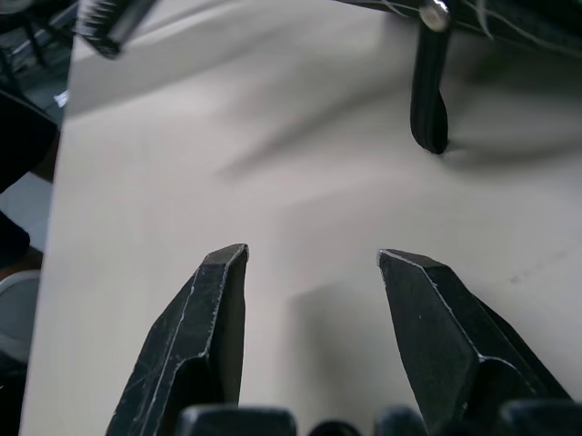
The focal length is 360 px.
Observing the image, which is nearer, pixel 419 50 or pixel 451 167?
pixel 419 50

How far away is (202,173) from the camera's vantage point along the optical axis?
17.4 centimetres

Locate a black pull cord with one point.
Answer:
[429, 91]

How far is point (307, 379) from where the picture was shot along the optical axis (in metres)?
0.099

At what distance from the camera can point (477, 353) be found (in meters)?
0.059

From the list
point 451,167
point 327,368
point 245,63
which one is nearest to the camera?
point 327,368

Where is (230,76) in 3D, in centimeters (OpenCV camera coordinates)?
(-3.3, -8.3, 21.0)

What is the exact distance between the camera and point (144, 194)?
0.177m

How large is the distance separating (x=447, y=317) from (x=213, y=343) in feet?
0.140

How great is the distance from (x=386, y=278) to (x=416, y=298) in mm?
17

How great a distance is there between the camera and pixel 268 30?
22.8cm

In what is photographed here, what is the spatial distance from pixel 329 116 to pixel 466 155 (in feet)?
0.208

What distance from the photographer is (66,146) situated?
0.219 meters

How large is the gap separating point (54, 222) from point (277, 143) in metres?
0.122

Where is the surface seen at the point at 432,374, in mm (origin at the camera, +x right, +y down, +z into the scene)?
(29, 31, 71)

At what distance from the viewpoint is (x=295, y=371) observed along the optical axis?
10.2cm

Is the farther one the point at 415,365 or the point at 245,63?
the point at 245,63

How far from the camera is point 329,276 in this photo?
0.117 m
